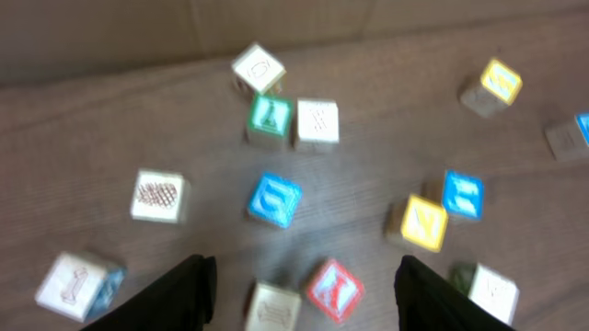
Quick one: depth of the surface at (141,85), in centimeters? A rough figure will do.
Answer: 25 cm.
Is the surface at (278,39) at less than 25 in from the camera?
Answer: Yes.
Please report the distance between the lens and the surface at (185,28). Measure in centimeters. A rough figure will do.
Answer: 22 cm.
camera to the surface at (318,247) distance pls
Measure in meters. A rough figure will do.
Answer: 0.23 m.
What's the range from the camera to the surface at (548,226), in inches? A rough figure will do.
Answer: 10 in.
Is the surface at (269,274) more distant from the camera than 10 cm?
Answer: Yes.
